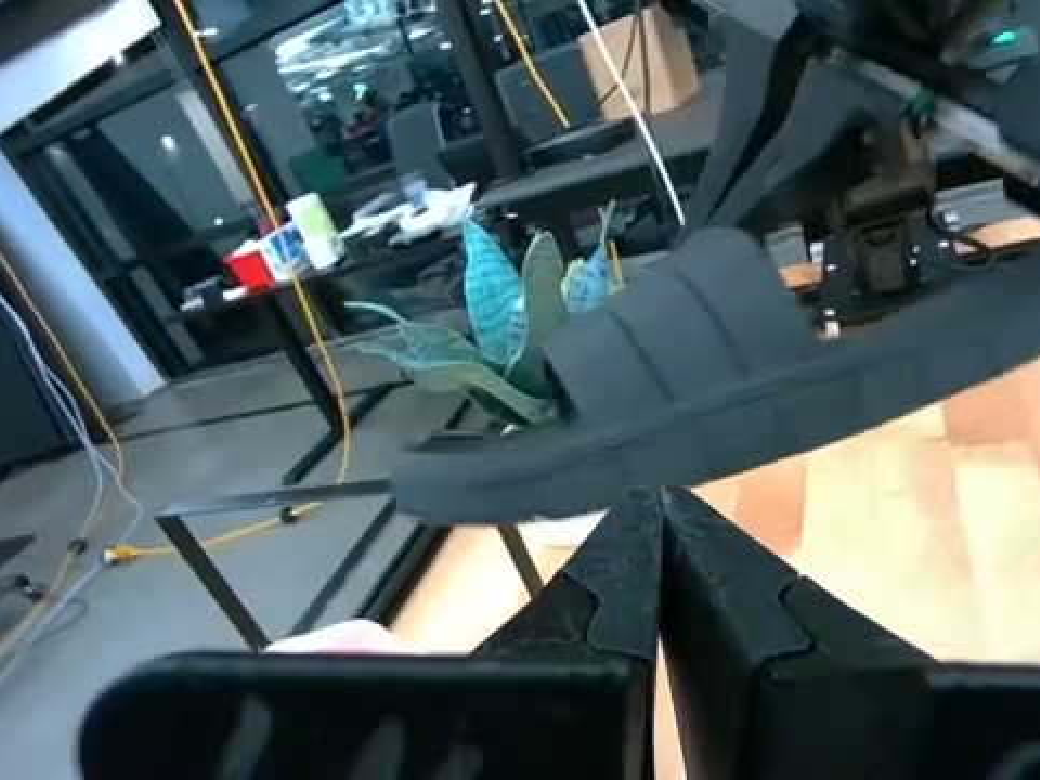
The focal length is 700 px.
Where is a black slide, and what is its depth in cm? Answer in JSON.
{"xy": [705, 388], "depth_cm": 20.6}
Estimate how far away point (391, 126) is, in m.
3.343
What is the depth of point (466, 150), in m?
2.486
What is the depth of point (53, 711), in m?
2.136
